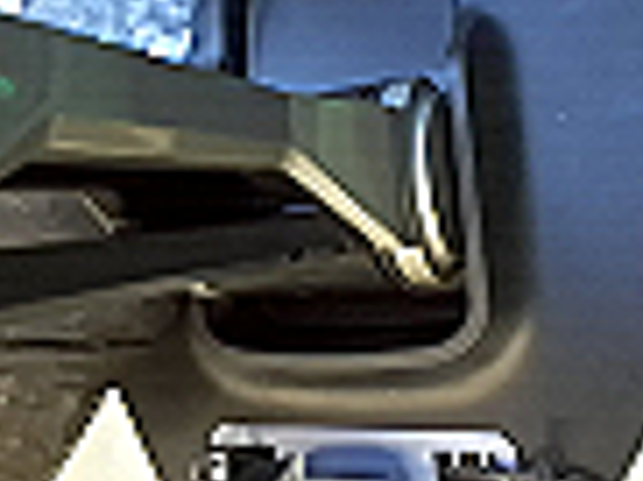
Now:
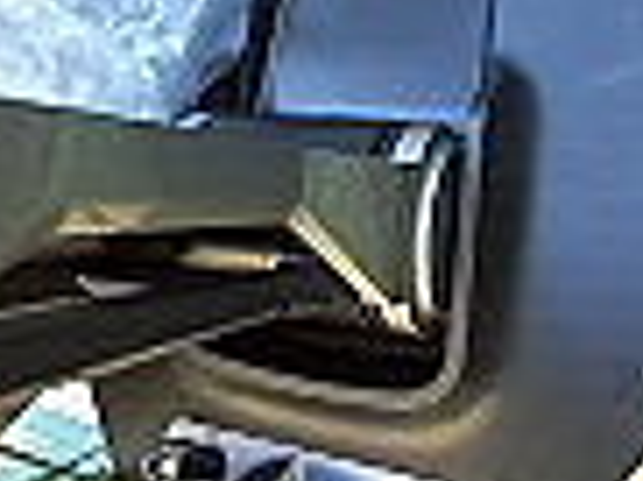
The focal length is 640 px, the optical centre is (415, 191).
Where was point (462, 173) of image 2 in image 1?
[451, 117]
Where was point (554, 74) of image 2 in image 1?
[523, 13]
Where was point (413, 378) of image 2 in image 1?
[442, 331]
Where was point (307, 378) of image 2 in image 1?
[336, 354]
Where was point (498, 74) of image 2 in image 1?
[469, 23]
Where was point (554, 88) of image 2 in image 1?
[526, 26]
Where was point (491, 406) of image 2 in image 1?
[524, 342]
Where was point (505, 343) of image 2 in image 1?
[525, 279]
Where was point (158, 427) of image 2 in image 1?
[202, 436]
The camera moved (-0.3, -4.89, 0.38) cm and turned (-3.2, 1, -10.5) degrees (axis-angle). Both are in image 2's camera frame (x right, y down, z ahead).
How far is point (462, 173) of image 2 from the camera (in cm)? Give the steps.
Match in image 1: (451, 117)
Lens distortion: small
With the camera's turn undone = (451, 117) rotated by (3.2, -1, 10.5) degrees = (456, 88)
Shift in y = 88 − 173 = -85 px
Pixels from centre = 88 − 191 = -103 px
Depth = (focal length × move down − pixels from centre × move ahead) ÷ shift = (640 × (-4.89) − (-103) × 0.38) ÷ (-85) = (-3129.6 − (-39.14)) ÷ (-85) = -3090.46 ÷ (-85) = 36.4 cm
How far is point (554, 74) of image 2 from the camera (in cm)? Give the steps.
Match in image 1: (523, 13)
Lens distortion: small
With the camera's turn undone = (523, 13) rotated by (3.2, -1, 10.5) degrees = (548, -3)
Shift in y = -3 − 74 = -77 px
Pixels from centre = -3 − 191 = -194 px
Depth = (focal length × move down − pixels from centre × move ahead) ÷ shift = (640 × (-4.89) − (-194) × 0.38) ÷ (-77) = (-3129.6 − (-73.72)) ÷ (-77) = -3055.88 ÷ (-77) = 39.7 cm
